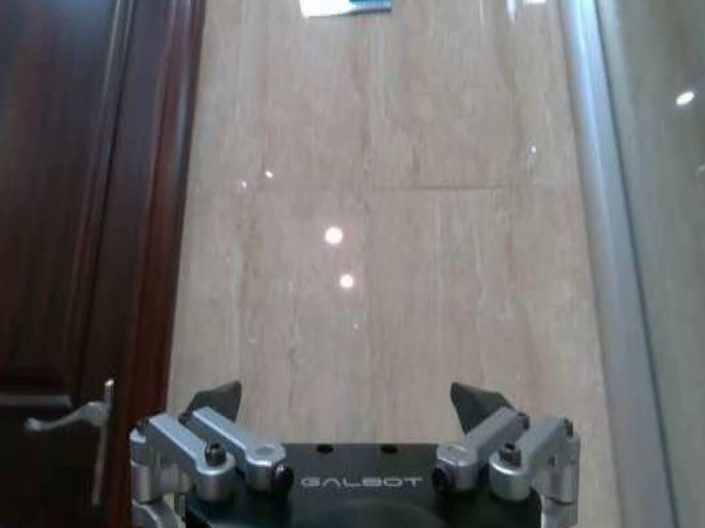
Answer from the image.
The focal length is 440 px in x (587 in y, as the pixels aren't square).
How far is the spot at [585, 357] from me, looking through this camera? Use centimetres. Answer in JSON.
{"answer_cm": 53.0}

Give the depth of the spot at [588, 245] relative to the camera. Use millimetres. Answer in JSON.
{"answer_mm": 567}

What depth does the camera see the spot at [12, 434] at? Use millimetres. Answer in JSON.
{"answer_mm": 607}

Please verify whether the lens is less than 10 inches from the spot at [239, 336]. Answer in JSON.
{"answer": false}

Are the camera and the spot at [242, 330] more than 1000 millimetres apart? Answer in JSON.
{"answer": false}

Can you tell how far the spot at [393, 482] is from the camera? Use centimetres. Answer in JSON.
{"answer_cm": 13.3}

